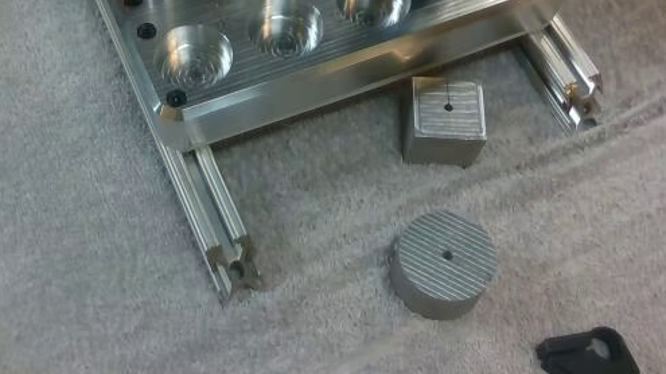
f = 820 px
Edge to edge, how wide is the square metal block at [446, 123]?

0.042m

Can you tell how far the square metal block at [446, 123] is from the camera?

0.443m

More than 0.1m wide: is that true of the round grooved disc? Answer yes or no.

no

